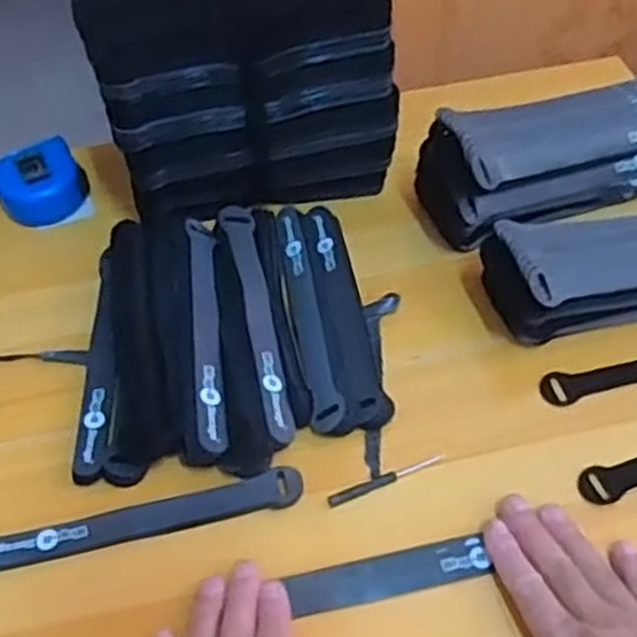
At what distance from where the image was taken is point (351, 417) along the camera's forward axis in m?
0.527

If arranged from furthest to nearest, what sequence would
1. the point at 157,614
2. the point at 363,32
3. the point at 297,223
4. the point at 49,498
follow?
1. the point at 297,223
2. the point at 363,32
3. the point at 49,498
4. the point at 157,614

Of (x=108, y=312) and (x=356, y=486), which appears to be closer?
(x=356, y=486)

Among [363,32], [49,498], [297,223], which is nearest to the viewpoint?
[49,498]

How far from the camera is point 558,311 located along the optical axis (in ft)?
1.788

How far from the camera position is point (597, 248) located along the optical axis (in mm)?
571

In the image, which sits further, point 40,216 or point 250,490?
point 40,216

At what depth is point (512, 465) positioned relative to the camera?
1.712 ft

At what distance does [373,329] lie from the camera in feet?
1.925

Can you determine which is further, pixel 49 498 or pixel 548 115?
pixel 548 115

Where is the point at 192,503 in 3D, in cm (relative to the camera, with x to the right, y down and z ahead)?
(-8.0, 11.6, 51.0)

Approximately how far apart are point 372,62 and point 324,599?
1.199ft

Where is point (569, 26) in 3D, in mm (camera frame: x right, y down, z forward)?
(256, -296, 859)

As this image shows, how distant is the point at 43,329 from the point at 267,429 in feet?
0.651

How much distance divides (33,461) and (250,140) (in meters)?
0.271

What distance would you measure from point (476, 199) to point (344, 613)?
30.4 centimetres

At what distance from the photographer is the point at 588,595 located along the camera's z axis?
0.446 metres

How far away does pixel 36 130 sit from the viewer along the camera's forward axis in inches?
77.29

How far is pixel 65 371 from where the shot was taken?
56.5 centimetres

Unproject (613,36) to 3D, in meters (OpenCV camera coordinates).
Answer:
(0.309, -0.296, 0.886)

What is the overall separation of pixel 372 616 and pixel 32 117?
1.779m

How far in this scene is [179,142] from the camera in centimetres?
59.0

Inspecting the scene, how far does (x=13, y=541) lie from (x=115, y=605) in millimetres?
80
